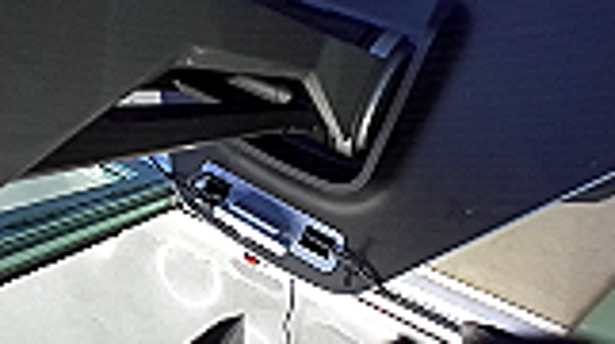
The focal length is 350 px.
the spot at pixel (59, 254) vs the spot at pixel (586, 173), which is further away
the spot at pixel (59, 254)
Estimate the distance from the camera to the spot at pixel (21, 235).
62.2 centimeters
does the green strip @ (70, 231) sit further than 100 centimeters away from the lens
no
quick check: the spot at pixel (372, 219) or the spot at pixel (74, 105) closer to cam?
the spot at pixel (74, 105)
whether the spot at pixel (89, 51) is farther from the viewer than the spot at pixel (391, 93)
no
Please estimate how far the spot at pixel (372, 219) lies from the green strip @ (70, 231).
62.5 centimeters
